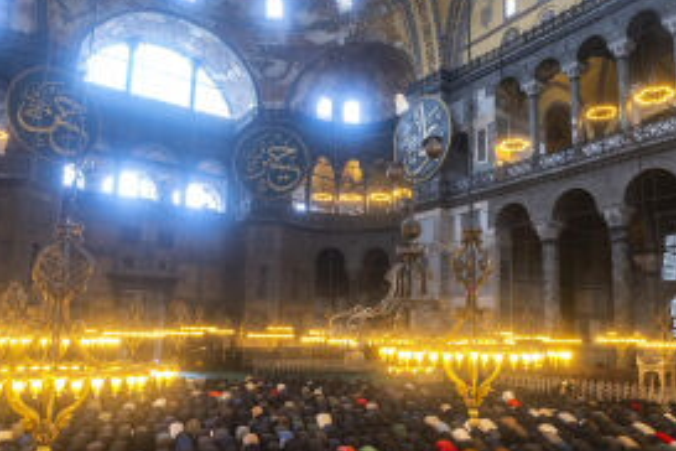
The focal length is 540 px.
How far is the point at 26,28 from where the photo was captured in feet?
70.2

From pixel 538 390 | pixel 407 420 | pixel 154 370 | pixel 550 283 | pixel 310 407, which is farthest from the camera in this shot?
pixel 550 283

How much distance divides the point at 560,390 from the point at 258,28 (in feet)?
68.8

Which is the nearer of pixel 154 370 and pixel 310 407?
pixel 154 370

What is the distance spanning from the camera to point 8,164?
19945 mm

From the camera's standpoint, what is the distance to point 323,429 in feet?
28.2

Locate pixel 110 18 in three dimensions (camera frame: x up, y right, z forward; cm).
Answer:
(830, -893, 2334)

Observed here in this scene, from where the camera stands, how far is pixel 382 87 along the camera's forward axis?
28.0 m

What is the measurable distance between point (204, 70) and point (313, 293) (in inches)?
457

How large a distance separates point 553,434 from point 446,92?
1737 centimetres

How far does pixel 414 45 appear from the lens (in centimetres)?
2439

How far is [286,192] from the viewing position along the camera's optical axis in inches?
928

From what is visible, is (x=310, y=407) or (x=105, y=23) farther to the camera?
(x=105, y=23)

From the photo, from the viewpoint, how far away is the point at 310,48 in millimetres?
26632

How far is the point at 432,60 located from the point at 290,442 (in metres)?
19.5

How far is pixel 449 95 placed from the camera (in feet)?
74.2

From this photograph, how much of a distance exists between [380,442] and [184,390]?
6.85m

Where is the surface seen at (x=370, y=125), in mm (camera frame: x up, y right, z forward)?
(5027, 1870, 27552)

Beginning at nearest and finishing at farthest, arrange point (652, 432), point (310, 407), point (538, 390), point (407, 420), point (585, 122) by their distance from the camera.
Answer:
point (652, 432) < point (407, 420) < point (310, 407) < point (538, 390) < point (585, 122)

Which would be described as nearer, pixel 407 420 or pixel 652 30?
pixel 407 420

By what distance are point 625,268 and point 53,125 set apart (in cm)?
1859

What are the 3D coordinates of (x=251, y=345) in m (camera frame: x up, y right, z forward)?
(-4.64, -3.12, 21.17)

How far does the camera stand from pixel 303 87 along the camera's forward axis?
89.5 feet
